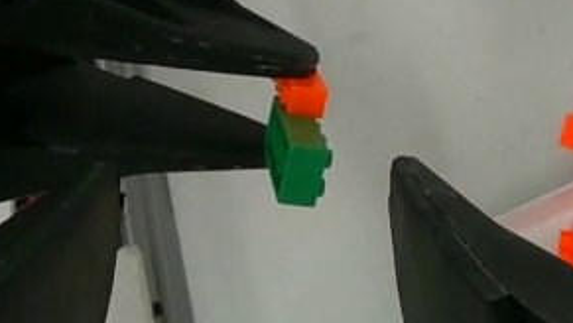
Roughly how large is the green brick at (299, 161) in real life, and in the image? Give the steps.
True size ≈ 2.2 cm
Edges: (299, 119), (299, 205)
Size in the image = 205 - 119 = 86 px
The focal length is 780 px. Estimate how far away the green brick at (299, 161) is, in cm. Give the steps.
Distance = focal length * true size / size in the image = 780 * 2.2 / 86 = 20.0 cm
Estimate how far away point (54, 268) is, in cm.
10.6
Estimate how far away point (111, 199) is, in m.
0.139
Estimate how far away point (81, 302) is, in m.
0.119
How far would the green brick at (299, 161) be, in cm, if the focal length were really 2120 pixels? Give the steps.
Distance = focal length * true size / size in the image = 2120 * 2.2 / 86 = 54.2 cm
